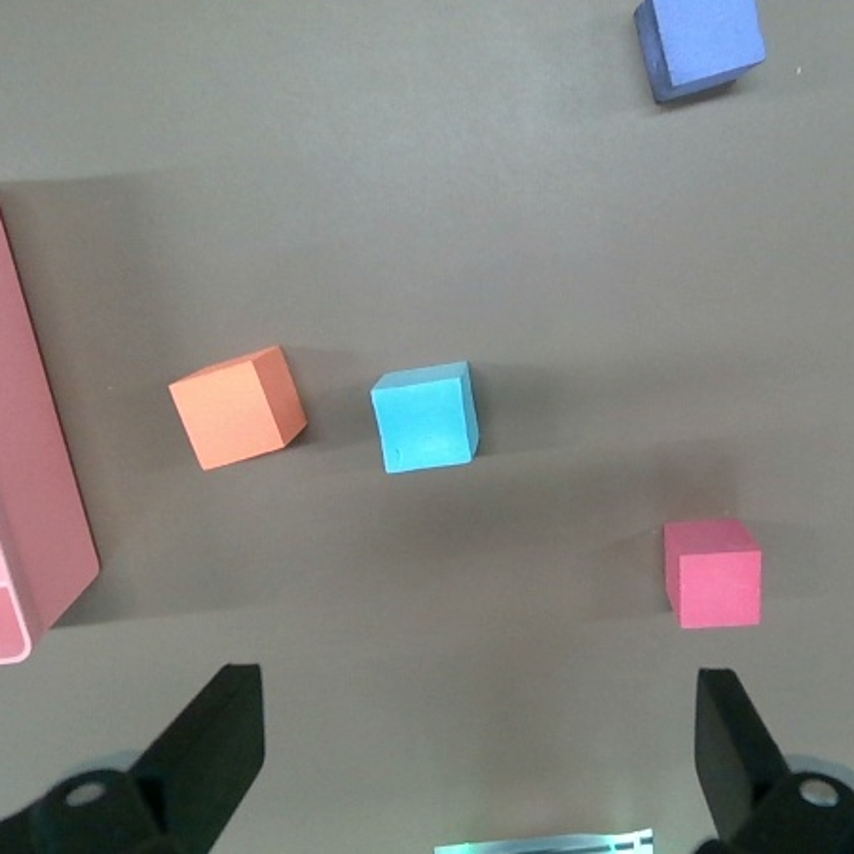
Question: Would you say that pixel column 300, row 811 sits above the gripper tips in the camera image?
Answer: No.

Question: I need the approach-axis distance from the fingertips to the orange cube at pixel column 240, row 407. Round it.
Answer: I'd say 32 cm.

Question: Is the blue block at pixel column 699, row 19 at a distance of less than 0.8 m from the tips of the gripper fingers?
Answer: Yes.

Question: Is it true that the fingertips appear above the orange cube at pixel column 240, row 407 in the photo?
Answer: No.

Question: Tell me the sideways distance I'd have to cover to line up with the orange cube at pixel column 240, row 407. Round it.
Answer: That's 18 cm to the left.

